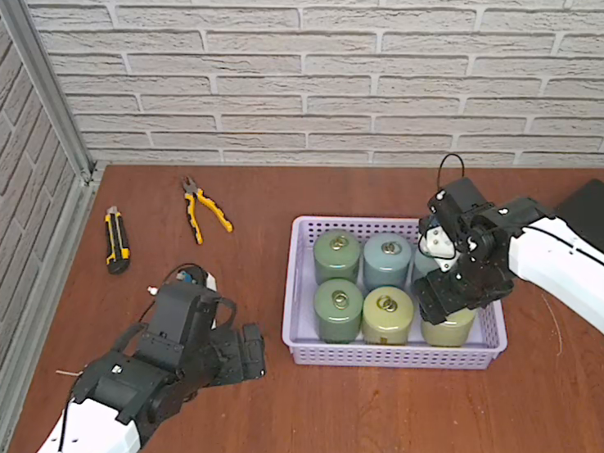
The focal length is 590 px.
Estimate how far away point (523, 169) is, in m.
1.25
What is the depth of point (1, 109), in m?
0.97
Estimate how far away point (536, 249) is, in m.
0.61
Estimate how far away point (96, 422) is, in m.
0.51
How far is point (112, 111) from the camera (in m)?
1.16
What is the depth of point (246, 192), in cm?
119.8
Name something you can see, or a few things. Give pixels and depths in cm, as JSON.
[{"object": "yellow black pliers", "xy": [193, 193], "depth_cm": 116.3}, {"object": "lilac perforated plastic basket", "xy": [353, 301], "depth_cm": 92.9}, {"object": "yellow black utility knife", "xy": [118, 256], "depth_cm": 106.8}]
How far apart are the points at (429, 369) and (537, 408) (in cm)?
17.4
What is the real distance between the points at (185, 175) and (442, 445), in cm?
70.6
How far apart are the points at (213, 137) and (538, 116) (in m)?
0.66
